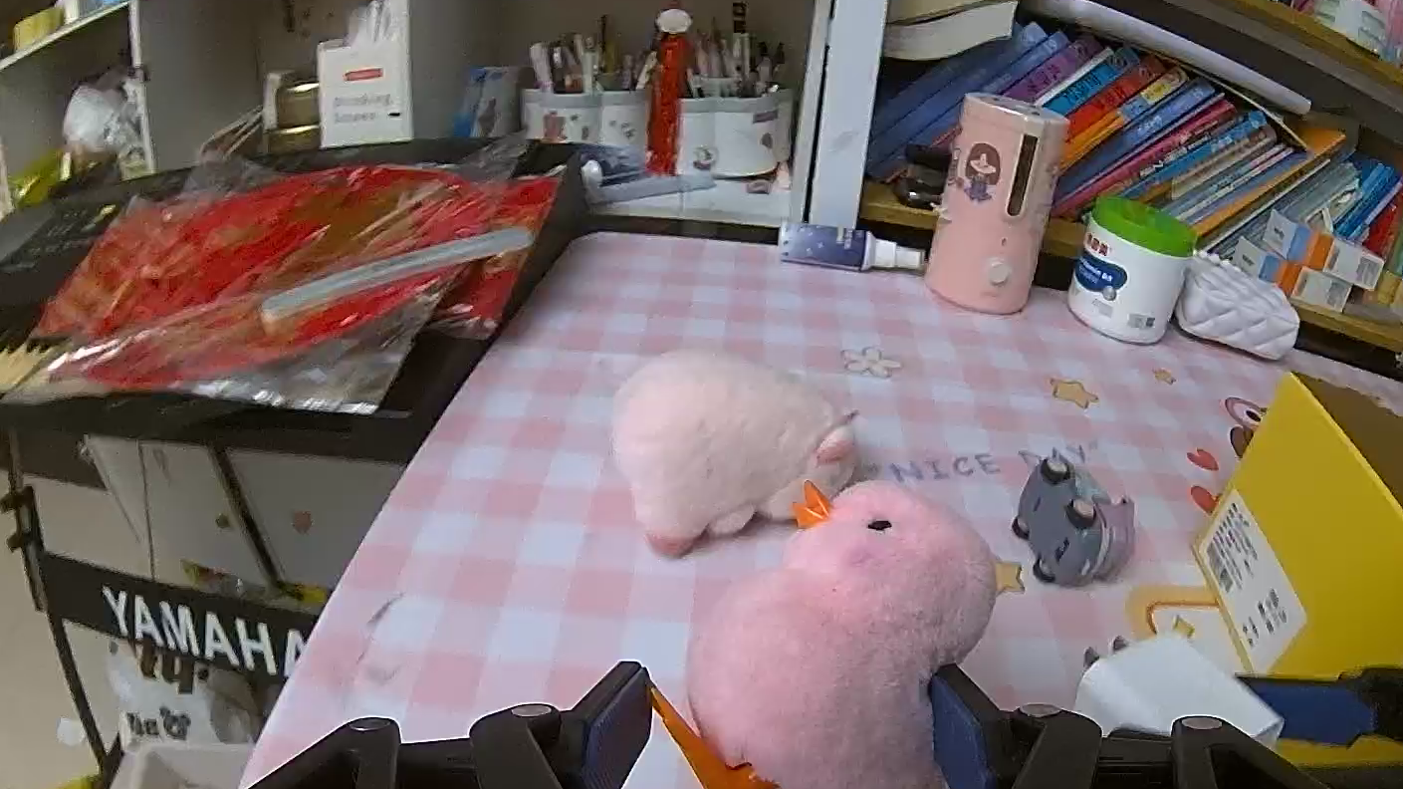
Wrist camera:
If this image were projected onto a thin screen and watched from behind the screen, would the pink plush pig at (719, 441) appear to the right or left of the pink cylinder at (1007, 144)?

right

To start with the rightmost of the two items in the image, which should the arm pick up, the pink cylinder at (1007, 144) or the pink plush pig?

the pink cylinder

First claim: the pink cylinder at (1007, 144) is nearer the camera than the pink plush pig. Second claim: the pink plush pig is nearer the camera than the pink cylinder at (1007, 144). Which is false, the second claim or the first claim?

the first claim

If the true camera distance of the pink plush pig were mistakenly recorded as the distance of the pink cylinder at (1007, 144), would the recorded value for the pink cylinder at (1007, 144) be too low or too high?

too low

